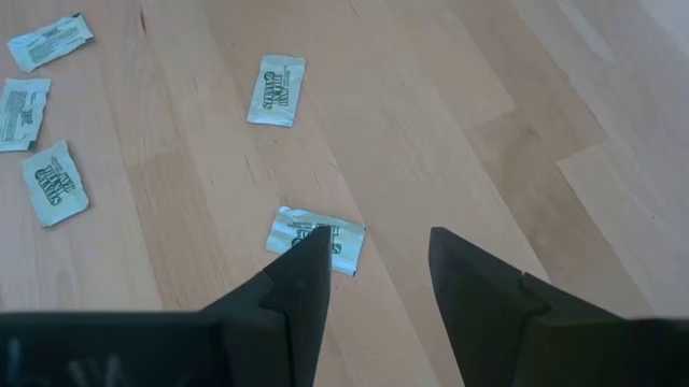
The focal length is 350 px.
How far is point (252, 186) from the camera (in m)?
0.245
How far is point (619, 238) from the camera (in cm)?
23.3
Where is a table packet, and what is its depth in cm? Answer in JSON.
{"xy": [281, 75], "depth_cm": 27.2}
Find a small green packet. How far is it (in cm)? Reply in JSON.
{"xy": [48, 168], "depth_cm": 24.7}
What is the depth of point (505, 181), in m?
0.246
